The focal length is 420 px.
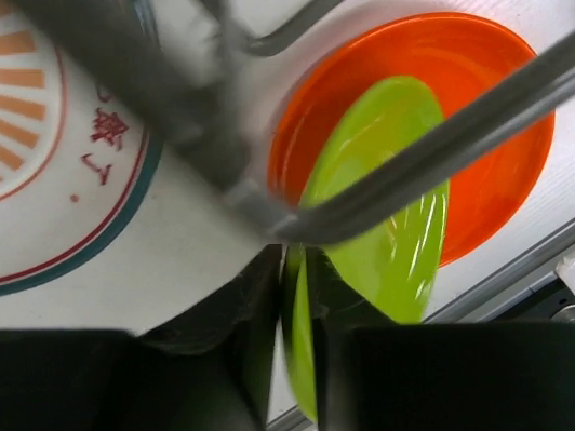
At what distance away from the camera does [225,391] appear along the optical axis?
0.062m

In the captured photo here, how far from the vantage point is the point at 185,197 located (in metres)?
0.218

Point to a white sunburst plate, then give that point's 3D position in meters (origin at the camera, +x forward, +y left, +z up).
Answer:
(24,128), at (0.171, 0.104, 0.035)

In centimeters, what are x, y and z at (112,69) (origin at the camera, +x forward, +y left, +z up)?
(16.0, 6.5, 5.5)

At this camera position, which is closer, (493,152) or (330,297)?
(330,297)

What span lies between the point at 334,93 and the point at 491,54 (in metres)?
0.077

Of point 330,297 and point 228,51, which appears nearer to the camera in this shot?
point 330,297

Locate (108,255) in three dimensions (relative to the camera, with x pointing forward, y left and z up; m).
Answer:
(0.232, 0.096, -0.021)

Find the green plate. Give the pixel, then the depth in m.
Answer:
(375, 263), 0.195 m

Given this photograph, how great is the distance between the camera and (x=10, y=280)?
0.198 meters

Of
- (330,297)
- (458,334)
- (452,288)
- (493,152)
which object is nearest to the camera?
(458,334)

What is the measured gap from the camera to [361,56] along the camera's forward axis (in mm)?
188

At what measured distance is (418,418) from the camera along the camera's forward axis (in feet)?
0.096

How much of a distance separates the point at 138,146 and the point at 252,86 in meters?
0.056

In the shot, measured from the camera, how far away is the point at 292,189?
22.3 centimetres

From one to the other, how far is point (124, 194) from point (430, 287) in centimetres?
15.0

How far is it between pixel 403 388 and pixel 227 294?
0.237 ft

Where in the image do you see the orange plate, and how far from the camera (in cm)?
(495, 189), 23.9 cm

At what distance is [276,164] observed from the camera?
21.3 centimetres

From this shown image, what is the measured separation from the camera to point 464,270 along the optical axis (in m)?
0.287
